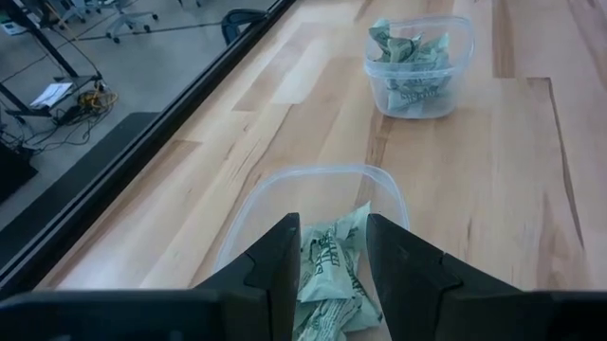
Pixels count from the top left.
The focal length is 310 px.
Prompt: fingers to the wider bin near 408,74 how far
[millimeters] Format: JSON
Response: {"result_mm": 166}

